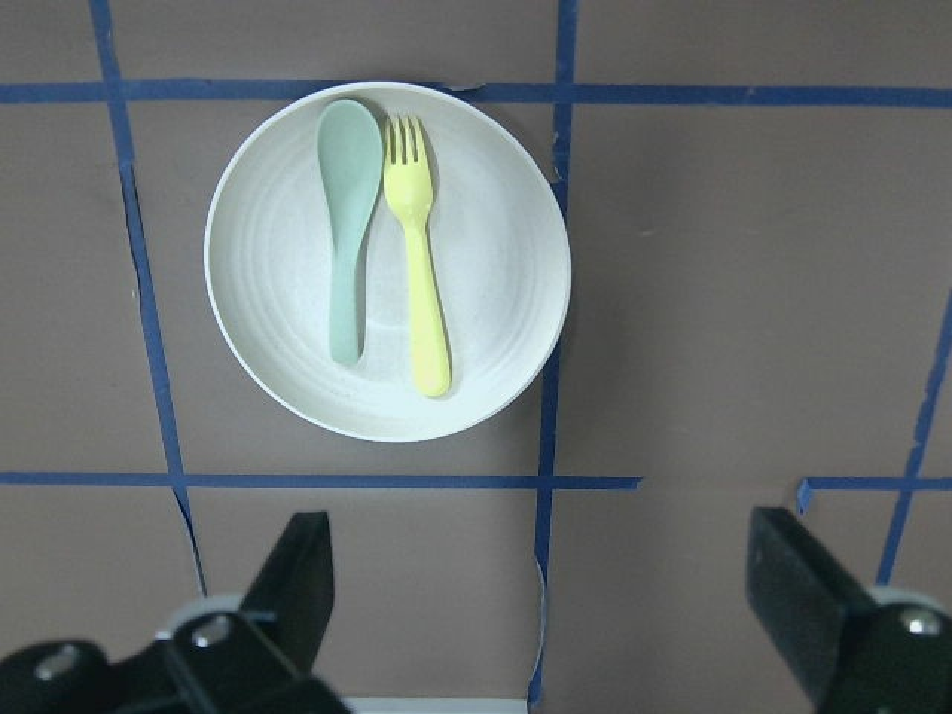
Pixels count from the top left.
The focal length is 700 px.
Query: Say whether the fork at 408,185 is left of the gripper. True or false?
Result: True.
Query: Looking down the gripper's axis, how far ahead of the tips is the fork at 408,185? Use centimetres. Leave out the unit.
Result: 22.7
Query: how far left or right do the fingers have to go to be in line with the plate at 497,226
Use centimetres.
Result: left by 1.2
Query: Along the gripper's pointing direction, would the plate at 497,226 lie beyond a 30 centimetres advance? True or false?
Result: False.
